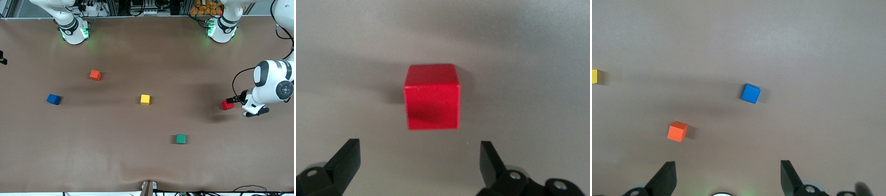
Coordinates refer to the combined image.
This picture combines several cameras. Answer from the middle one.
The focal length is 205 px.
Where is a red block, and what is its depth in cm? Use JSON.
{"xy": [432, 97], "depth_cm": 18.4}
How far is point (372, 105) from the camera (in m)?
0.244
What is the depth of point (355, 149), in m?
0.145
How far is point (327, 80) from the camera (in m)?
0.231
